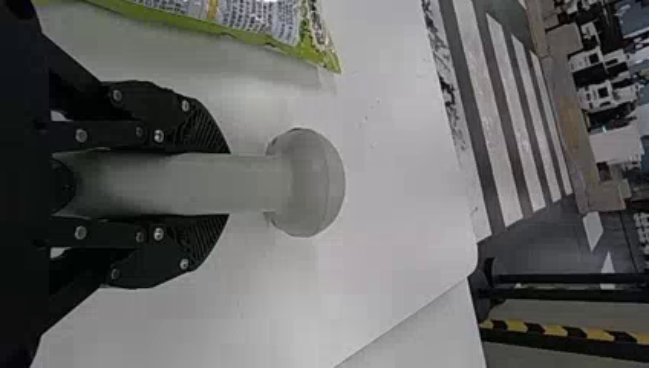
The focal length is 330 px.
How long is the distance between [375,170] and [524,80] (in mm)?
4822

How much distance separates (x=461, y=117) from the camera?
100.49 inches

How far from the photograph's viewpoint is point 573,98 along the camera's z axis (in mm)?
6211

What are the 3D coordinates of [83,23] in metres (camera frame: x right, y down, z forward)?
(-0.144, -0.093, 0.193)

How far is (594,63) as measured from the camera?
7.08m

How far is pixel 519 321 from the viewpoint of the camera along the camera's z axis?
1963mm

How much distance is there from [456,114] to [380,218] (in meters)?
2.40

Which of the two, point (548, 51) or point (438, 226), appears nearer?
point (438, 226)

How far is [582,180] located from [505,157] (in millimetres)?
3397

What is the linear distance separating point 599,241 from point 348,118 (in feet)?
25.30

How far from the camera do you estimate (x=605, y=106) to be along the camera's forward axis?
7.15m

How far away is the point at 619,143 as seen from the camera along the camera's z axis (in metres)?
6.72

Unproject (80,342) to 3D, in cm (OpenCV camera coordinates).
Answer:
(-12.4, 8.0, 16.4)

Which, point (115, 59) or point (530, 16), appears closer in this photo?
point (115, 59)

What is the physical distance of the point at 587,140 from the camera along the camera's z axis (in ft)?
20.64

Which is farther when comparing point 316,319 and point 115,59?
point 316,319

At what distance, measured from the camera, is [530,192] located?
3485mm
